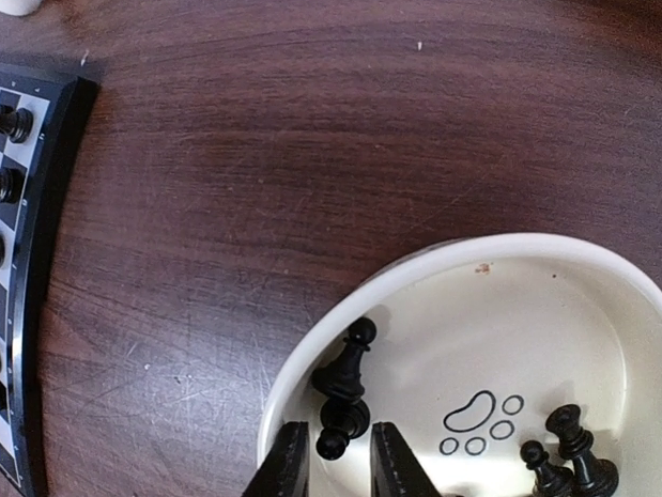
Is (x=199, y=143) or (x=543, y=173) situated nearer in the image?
(x=543, y=173)

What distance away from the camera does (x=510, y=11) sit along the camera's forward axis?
0.329ft

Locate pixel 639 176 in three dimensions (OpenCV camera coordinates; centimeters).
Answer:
(10.9, -2.5, 9.5)

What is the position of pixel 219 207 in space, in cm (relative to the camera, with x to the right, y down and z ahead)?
(-3.9, -1.4, 12.4)

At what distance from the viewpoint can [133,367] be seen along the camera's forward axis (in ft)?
0.445

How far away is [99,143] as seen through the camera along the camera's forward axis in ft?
0.440

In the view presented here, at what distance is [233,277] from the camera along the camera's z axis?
0.124 meters

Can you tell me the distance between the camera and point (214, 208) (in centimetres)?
12.4

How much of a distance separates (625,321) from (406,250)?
74mm

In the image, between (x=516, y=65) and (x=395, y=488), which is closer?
(x=395, y=488)

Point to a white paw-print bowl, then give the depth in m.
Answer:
[414, 264], 0.076 m

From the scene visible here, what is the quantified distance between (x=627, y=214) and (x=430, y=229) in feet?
0.241

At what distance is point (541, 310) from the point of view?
0.095 meters

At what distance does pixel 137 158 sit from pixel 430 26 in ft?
0.402

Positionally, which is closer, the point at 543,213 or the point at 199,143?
the point at 543,213

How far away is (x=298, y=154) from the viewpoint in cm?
11.7

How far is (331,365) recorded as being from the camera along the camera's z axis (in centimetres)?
10.0

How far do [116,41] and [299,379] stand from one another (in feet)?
0.551
